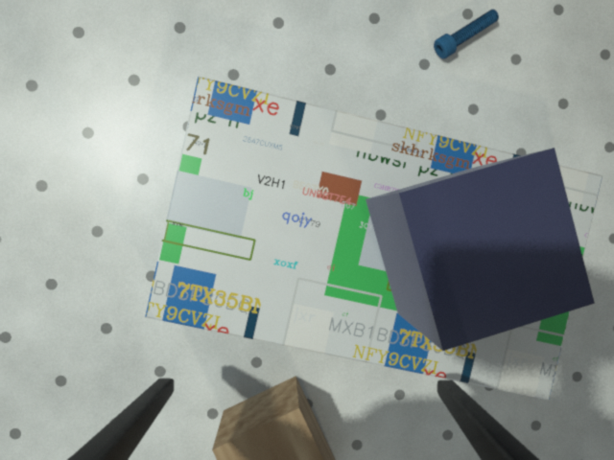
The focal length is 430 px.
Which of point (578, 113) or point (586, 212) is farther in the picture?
point (578, 113)

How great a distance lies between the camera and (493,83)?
196mm

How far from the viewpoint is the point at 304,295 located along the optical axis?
16.6 cm

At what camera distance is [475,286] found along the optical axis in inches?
4.81

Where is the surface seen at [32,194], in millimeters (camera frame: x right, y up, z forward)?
(-119, 16, 185)

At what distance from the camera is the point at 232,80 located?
189 mm

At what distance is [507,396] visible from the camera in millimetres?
202

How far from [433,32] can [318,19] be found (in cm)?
5.2

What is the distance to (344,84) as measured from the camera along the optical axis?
0.192 meters

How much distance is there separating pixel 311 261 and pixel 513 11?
0.487 feet

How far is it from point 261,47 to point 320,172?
0.068 m

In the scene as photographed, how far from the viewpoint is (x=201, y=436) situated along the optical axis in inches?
7.62

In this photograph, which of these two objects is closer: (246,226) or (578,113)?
(246,226)

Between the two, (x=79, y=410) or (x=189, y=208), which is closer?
(x=189, y=208)

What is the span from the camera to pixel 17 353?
0.187 meters

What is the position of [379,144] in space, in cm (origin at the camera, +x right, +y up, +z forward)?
(2.8, 3.3, 16.6)

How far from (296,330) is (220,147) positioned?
0.250 feet
